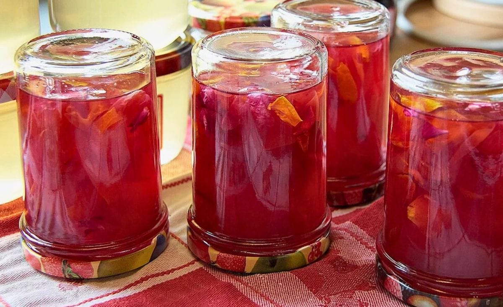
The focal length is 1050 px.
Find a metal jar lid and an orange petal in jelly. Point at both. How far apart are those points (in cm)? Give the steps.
Metal jar lid: at (174, 55), depth ≈ 68.4 cm
Orange petal in jelly: at (420, 103), depth ≈ 53.9 cm
Offset in the image plane ≈ 14.2 cm
Depth offset = 68.4 − 53.9 = 14.5 cm
Distance = √(offset in the image plane² + depth offset²) = √(14.2² + 14.5²) = 20.3 cm
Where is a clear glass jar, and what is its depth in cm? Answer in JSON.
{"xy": [90, 154], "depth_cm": 56.7}
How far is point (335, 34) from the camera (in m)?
0.640
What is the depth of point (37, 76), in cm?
56.1
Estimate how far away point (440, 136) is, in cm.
53.4
